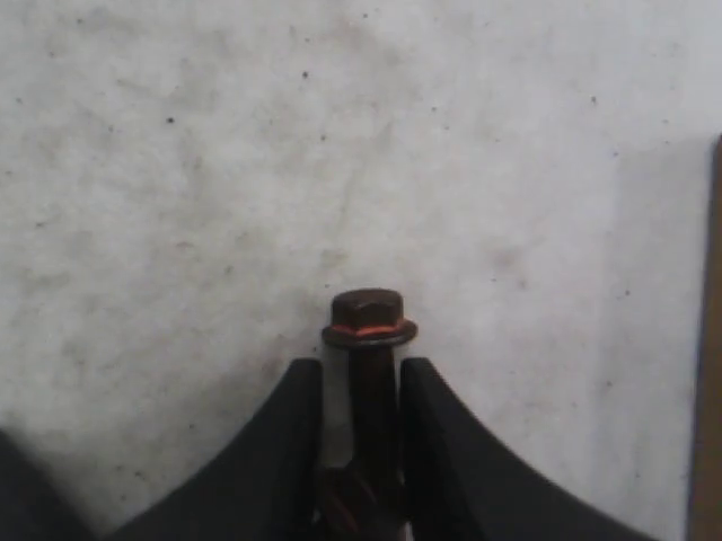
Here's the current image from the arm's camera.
From this vantage point, how far off is the spot at pixel (525, 173) in m? A rough figure will do. Leave out the unit.
0.13
If I'm looking through this camera, how far away is the spot at pixel (469, 266) in m? A rough figure will do. Leave out the unit.
0.13
The spot at pixel (545, 497) is how far from the spot at pixel (703, 302) in m? A rough figure will do. Leave out the unit.
0.10
What's the range from the camera to the spot at pixel (703, 302) in m? A rough figure will do. Leave out the unit.
0.14
the camera and the spot at pixel (314, 98) less than 0.2 m apart? (Y/N)
Y
Check whether the spot at pixel (545, 497) lies at a greater depth than the spot at pixel (407, 92). (Y/N)
N
is the spot at pixel (42, 342) closer than 0.2 m to the camera
(Y/N)
Y
